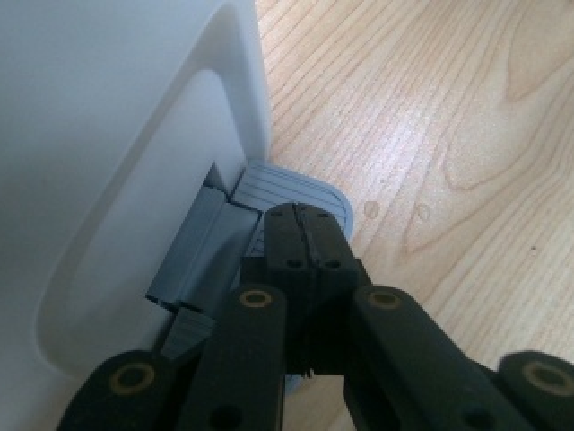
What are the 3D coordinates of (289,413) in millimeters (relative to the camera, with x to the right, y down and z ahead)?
(1, 54, 105)

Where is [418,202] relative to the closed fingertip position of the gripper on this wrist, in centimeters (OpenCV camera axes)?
(4.1, -1.1, 1.5)

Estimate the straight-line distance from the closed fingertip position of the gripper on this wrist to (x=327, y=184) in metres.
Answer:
0.02

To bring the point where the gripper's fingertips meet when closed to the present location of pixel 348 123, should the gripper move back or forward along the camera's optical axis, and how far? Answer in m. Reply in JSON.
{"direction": "forward", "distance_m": 0.029}

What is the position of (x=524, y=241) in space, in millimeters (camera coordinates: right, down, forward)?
(70, 8, 121)

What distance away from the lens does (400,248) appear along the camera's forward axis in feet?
0.40

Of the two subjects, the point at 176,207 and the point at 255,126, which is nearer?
the point at 176,207

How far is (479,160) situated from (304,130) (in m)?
0.06

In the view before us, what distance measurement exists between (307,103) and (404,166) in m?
0.04

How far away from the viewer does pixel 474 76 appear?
0.15m

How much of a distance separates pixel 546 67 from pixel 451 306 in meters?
0.10

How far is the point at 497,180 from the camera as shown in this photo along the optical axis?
0.426ft

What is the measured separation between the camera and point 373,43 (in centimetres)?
15.8

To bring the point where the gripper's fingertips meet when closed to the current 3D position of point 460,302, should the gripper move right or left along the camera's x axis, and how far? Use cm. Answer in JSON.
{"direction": "right", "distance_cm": 4.8}

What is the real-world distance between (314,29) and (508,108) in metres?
0.08

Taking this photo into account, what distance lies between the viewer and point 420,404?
0.161 feet

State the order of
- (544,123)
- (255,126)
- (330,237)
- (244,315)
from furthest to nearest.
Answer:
(544,123) → (255,126) → (330,237) → (244,315)

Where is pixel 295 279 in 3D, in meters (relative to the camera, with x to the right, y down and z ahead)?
(0.001, 0.012, 0.075)

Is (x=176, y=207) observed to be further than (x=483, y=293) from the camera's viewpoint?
No

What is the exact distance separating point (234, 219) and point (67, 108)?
53mm

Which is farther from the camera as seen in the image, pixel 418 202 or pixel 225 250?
pixel 418 202

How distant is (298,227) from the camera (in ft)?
0.29

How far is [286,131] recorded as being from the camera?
0.467ft

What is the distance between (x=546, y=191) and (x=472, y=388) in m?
0.10

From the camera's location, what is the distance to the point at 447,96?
0.14 metres

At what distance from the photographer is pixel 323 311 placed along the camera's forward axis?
0.253 ft

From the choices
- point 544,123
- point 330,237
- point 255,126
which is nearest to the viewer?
point 330,237
